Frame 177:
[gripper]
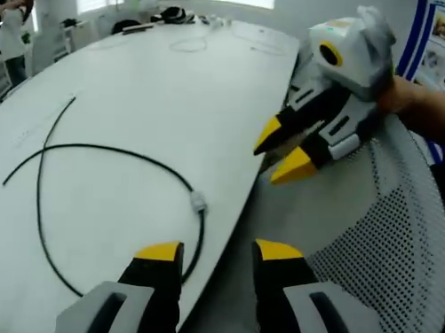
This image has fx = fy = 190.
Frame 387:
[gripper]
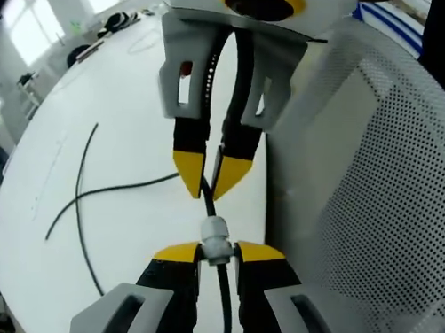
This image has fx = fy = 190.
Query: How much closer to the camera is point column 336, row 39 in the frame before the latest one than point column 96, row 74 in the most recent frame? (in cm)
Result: 49.3
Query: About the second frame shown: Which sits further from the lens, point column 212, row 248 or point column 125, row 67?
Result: point column 125, row 67
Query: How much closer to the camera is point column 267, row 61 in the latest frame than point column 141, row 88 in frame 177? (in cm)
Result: 36.8
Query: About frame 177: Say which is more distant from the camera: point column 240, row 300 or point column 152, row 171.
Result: point column 152, row 171
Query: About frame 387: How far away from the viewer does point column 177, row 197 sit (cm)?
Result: 28.8
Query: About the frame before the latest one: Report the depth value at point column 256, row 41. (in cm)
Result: 91.2
